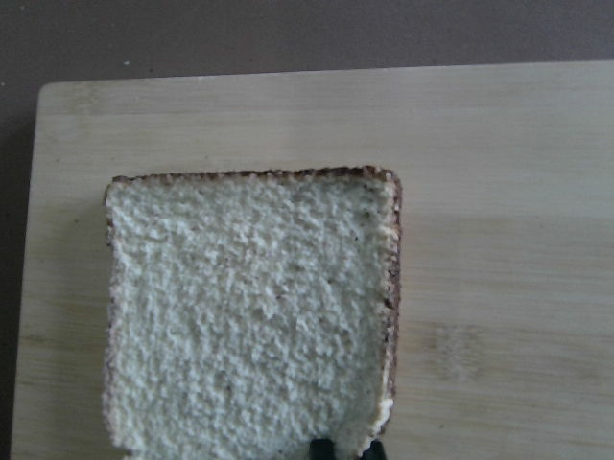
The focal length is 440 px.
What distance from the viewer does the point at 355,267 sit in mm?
150

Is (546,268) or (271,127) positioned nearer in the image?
(546,268)

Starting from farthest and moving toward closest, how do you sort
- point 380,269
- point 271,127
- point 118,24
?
1. point 118,24
2. point 271,127
3. point 380,269

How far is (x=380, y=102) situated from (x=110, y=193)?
0.107 metres

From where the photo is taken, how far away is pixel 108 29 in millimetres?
208

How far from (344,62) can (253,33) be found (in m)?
0.043

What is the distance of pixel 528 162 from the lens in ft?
0.504

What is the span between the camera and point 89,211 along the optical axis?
18.7 cm

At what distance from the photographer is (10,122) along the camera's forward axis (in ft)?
0.702

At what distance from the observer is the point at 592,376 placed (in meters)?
0.143

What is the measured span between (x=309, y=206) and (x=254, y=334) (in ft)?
0.159

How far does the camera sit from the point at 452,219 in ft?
0.513

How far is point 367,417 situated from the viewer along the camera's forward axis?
0.143 metres

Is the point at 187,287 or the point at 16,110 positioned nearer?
the point at 187,287

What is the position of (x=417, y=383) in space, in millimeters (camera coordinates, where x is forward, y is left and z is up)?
(153, -38, -54)

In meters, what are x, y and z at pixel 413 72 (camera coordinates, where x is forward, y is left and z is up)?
(0.166, -0.039, 0.058)

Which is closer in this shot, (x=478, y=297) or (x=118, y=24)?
(x=478, y=297)

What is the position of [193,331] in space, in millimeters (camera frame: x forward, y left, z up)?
(158, 41, -37)

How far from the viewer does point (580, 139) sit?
0.151 meters

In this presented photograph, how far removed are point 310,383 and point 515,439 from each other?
0.230 ft

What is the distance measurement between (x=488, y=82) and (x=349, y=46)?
0.186ft

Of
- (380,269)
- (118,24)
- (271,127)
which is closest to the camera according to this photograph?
(380,269)

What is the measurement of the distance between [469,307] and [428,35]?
105 millimetres
